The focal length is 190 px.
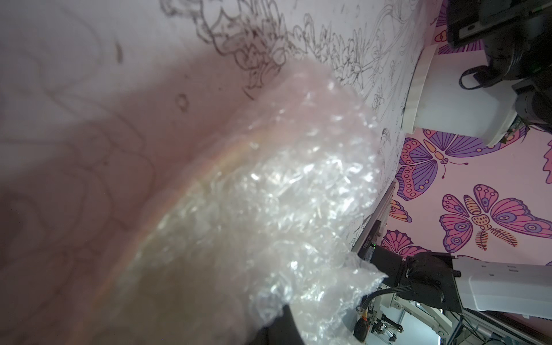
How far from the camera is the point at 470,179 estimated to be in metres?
0.493

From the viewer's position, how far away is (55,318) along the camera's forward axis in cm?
4.3

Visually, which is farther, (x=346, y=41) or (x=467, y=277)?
(x=467, y=277)

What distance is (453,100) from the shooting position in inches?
13.13

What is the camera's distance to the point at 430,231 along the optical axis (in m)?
0.579

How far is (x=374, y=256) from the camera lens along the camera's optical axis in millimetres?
398

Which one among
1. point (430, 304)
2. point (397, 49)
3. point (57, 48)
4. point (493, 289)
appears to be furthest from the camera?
point (430, 304)

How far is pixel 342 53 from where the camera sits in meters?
0.116

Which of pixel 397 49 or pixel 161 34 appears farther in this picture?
pixel 397 49

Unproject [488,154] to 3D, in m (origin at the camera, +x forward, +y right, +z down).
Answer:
(0.460, 0.527, -0.033)

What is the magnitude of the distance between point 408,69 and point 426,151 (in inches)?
14.35

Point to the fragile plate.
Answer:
(205, 167)

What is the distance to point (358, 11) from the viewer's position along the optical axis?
0.385 feet

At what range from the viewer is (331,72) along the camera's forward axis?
9.8 cm

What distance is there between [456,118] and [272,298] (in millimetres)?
458

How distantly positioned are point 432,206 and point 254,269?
69.8cm

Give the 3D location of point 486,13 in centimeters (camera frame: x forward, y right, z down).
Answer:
(19.3, 21.9, -14.7)
